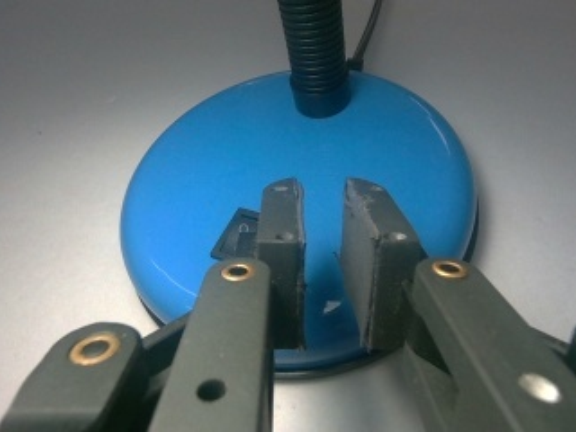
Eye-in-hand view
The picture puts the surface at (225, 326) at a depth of 0.060 m.
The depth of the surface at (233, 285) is 0.070 m.
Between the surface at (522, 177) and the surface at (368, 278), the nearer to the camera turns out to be the surface at (368, 278).
